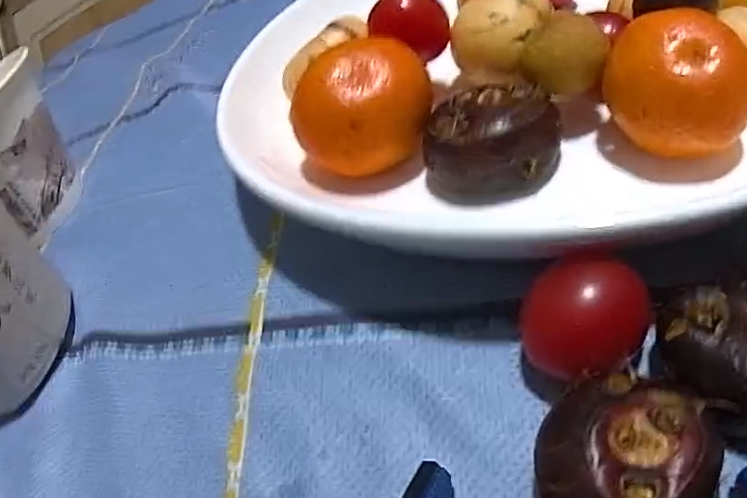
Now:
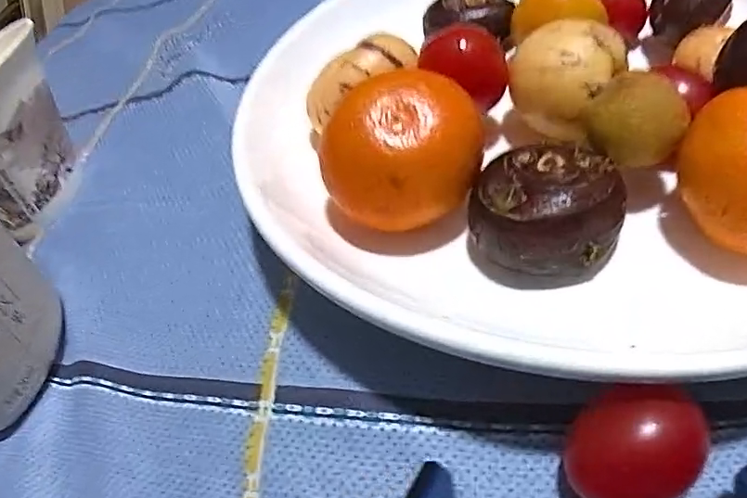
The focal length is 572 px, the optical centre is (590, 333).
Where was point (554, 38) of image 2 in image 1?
[487, 2]
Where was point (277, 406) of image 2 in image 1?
[265, 335]
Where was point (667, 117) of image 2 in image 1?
[588, 45]
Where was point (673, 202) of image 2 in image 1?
[609, 129]
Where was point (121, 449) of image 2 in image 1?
[126, 398]
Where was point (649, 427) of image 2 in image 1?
[590, 290]
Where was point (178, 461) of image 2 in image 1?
[178, 398]
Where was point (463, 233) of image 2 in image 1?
[421, 172]
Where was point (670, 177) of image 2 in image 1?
[604, 108]
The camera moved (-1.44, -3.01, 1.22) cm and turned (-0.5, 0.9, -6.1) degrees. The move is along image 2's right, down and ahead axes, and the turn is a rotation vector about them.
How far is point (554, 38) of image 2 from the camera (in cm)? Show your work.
In image 1: (487, 2)
Lens distortion: too large to triangulate
Depth ≈ 15.7 cm
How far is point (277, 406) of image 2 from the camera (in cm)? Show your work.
In image 1: (265, 335)
Lens distortion: too large to triangulate
Depth ≈ 13.5 cm
